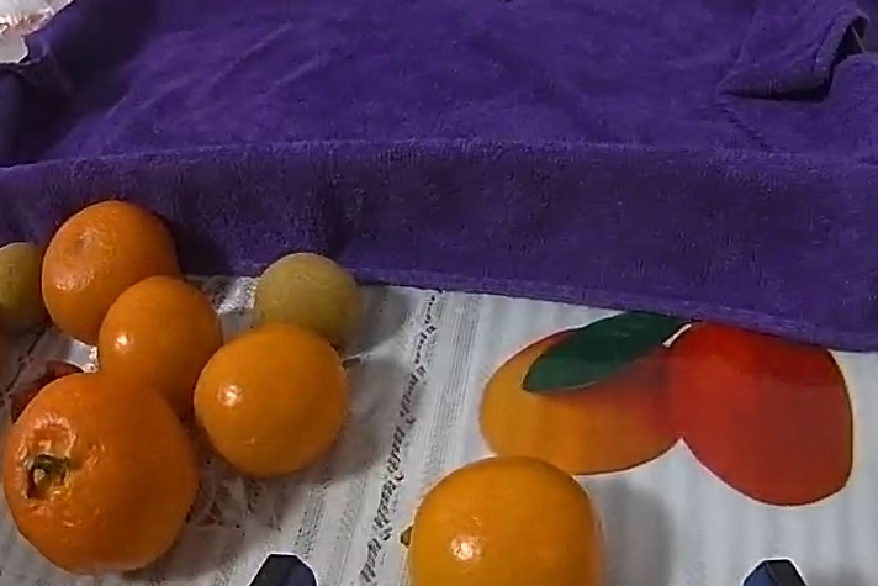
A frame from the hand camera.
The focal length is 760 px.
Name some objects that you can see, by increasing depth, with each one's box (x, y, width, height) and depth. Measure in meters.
1. orange fruit: [1, 373, 198, 199], 0.124 m
2. orange fruit: [194, 324, 154, 152], 0.145 m
3. orange fruit: [96, 276, 127, 145], 0.156 m
4. orange fruit: [668, 323, 185, 183], 0.162 m
5. orange fruit: [480, 333, 197, 142], 0.164 m
6. brown round fruit: [253, 253, 107, 95], 0.170 m
7. orange fruit: [42, 201, 137, 142], 0.172 m

